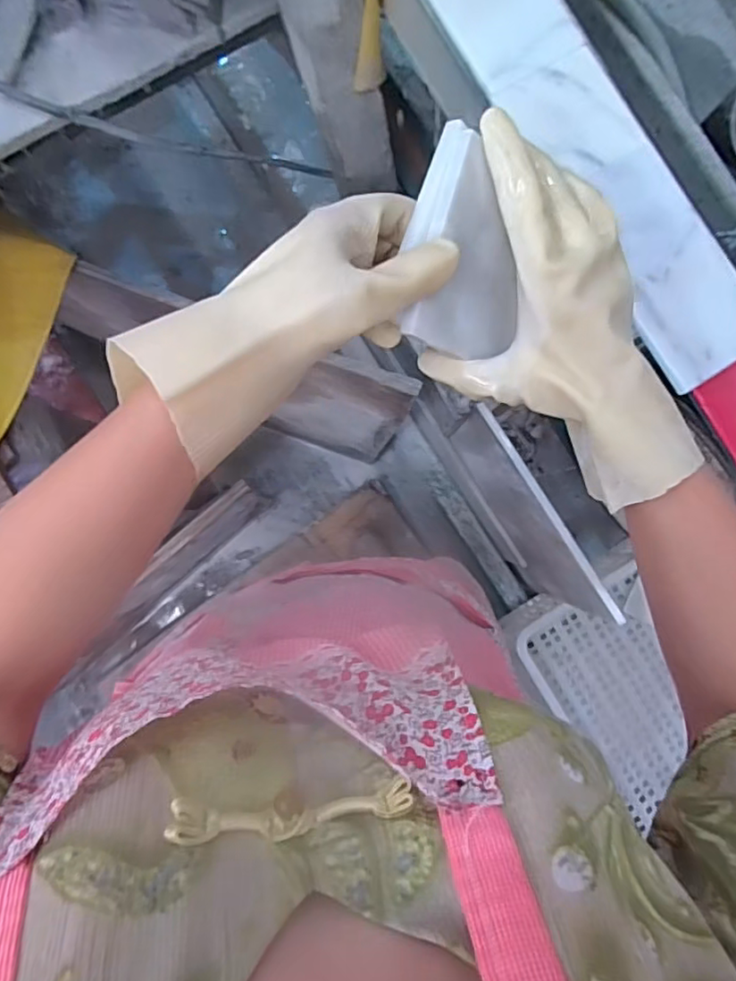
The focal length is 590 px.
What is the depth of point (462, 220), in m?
0.301
